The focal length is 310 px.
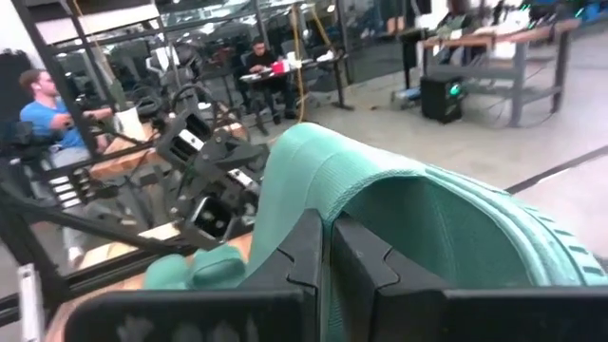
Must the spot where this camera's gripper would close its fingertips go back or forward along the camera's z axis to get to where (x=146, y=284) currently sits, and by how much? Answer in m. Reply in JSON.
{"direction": "forward", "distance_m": 0.424}

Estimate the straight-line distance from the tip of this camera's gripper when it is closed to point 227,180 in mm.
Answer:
258

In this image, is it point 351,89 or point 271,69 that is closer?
point 271,69

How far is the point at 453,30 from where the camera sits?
10.751ft

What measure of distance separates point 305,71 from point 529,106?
259.0cm

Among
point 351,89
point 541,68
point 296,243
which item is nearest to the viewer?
point 296,243

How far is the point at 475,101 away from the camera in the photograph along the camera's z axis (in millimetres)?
3338

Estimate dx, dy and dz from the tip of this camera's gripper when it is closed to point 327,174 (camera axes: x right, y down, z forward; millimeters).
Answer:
(-2, -17, 0)

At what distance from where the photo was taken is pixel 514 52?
110.08 inches

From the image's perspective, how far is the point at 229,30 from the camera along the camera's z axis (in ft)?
13.835

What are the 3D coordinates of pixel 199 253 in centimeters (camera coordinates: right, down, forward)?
(-20.1, 16.6, 60.6)

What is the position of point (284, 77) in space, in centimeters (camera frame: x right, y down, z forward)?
(-23.6, -120.4, 408.4)

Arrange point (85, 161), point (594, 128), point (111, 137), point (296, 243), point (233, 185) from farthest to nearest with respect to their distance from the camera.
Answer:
point (594, 128) > point (111, 137) > point (85, 161) > point (233, 185) > point (296, 243)

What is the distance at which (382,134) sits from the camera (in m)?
3.343

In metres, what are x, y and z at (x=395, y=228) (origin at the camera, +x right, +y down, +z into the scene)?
(0.039, 0.025, 0.130)

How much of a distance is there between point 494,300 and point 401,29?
13.916 ft

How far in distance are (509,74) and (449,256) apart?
337.0cm

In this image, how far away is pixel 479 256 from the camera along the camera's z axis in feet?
0.345

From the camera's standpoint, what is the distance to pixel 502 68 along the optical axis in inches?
111.59

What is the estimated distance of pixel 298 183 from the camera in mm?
125

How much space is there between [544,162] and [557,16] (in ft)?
4.840

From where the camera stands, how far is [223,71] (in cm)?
434.4

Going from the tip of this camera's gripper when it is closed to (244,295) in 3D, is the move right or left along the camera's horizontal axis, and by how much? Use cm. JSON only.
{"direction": "left", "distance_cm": 1.7}

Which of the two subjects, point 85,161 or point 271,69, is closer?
point 85,161

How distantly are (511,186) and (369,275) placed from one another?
7.898ft

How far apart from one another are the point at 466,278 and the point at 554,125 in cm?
336.1
